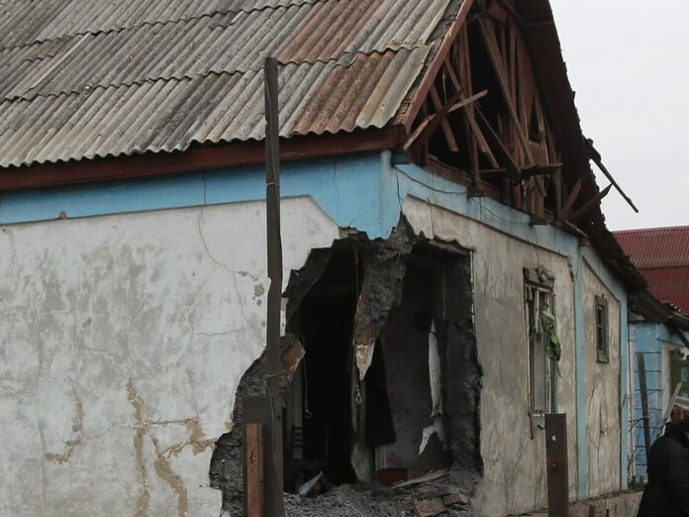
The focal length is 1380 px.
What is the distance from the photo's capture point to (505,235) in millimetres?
13485

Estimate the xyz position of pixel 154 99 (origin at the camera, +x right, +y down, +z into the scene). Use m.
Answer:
(-1.62, -1.35, 11.79)

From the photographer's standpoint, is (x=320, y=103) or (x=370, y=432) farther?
(x=370, y=432)

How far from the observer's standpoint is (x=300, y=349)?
9.80m

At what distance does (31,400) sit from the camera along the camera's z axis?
11.4 metres

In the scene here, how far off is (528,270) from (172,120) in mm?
4489

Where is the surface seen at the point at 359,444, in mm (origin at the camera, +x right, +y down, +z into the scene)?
(144, 1773, 13113)

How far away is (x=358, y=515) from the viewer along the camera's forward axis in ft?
36.4

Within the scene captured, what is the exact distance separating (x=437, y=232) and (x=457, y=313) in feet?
3.79

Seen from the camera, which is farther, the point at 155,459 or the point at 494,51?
the point at 494,51

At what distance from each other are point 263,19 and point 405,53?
2.10 meters

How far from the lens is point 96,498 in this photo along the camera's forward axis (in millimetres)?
11037

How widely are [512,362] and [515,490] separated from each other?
122 centimetres

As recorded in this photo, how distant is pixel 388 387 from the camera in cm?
1359

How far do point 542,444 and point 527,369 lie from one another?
1000 mm

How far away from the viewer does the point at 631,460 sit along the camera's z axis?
1861 centimetres

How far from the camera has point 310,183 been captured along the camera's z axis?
10580 mm

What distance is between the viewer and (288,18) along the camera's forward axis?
1261 centimetres

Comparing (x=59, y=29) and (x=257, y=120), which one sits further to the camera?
(x=59, y=29)

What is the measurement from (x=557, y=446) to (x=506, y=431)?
683 centimetres

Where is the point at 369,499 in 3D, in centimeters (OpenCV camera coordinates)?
(21, 203, 1152)
